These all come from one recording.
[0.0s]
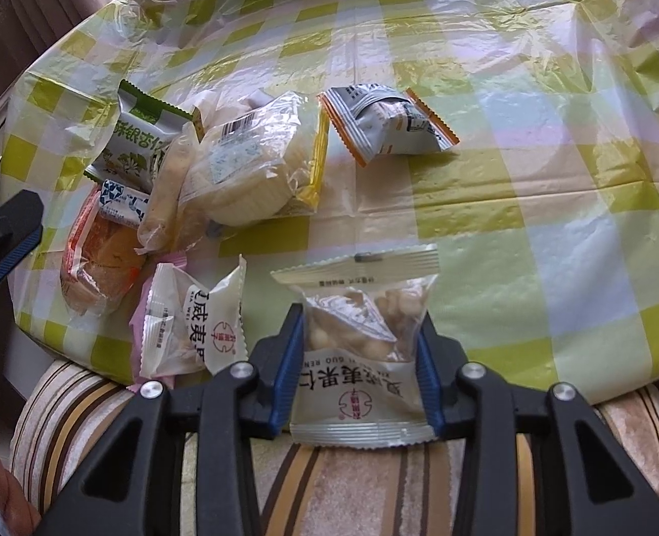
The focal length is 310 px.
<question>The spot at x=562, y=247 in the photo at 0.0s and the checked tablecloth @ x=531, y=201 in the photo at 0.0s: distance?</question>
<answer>3 centimeters.</answer>
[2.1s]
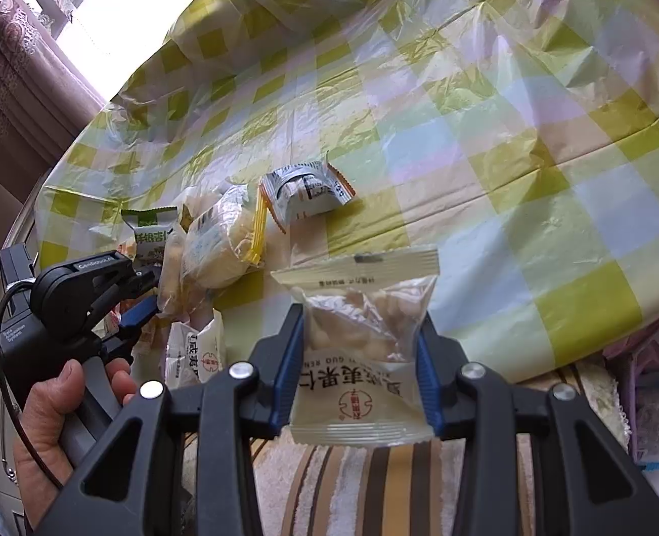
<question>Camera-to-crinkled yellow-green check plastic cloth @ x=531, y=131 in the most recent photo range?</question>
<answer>17 centimeters.</answer>
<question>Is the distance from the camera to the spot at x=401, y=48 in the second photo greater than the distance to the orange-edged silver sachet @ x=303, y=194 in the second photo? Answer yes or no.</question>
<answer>Yes.</answer>
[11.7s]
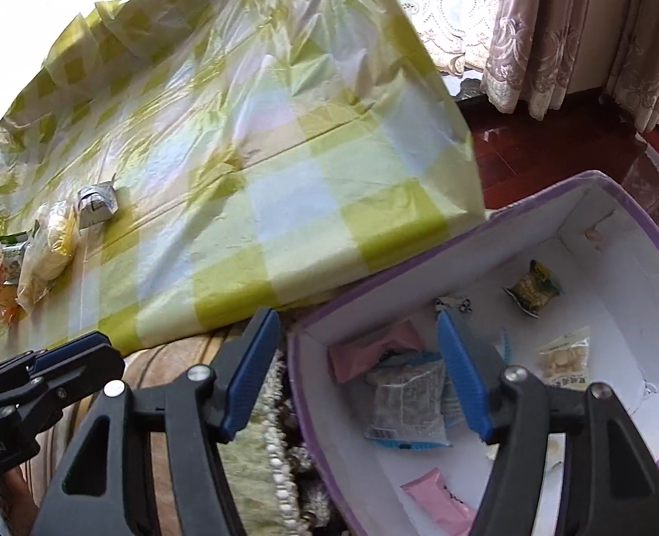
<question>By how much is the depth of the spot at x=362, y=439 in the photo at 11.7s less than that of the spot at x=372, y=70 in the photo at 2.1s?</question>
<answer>6 centimeters.</answer>
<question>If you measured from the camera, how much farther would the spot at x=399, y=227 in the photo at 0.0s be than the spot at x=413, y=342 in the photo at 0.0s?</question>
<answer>5 centimeters.</answer>
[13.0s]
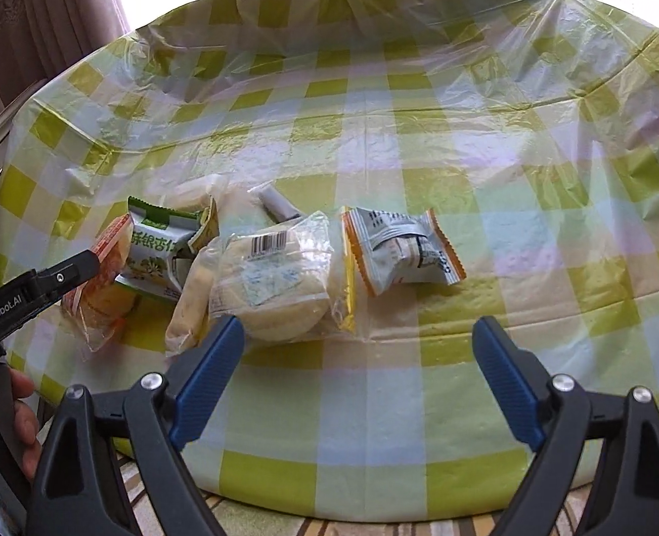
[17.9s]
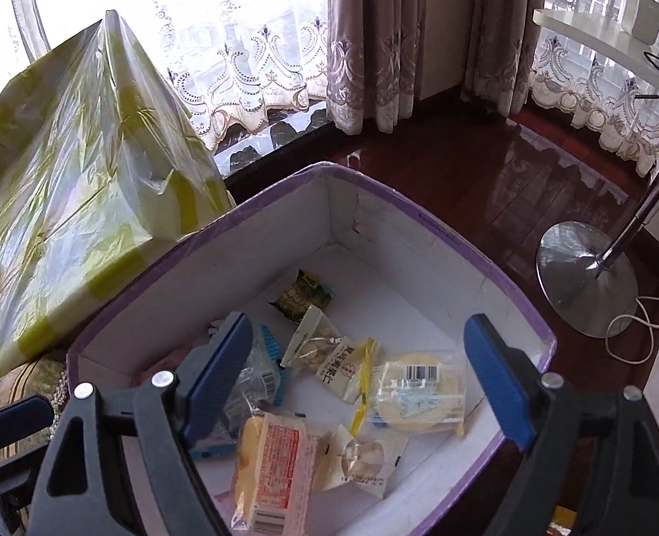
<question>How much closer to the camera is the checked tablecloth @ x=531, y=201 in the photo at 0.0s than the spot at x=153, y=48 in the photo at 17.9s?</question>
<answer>48 centimeters.</answer>
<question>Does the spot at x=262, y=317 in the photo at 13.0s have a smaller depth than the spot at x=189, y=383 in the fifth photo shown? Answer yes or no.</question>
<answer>No.</answer>
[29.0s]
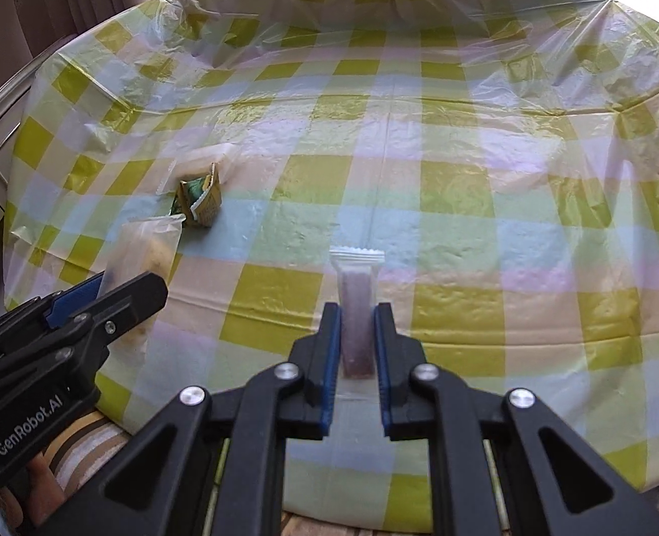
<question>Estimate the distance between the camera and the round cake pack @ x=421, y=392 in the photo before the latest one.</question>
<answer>22 centimeters.</answer>
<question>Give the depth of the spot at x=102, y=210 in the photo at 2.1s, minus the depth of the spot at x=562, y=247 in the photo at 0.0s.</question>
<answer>33 centimeters.</answer>
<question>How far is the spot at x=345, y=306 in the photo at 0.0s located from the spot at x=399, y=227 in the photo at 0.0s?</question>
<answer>6 centimeters.</answer>
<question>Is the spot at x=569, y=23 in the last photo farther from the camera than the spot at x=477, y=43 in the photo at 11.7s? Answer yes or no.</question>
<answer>No.</answer>
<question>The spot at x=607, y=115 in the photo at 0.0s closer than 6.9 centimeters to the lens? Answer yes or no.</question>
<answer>No.</answer>
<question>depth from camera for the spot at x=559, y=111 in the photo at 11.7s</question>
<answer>97 centimeters.</answer>
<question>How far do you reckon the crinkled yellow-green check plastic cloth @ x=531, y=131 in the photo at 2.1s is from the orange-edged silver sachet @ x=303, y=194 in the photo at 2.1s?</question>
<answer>17 centimeters.</answer>
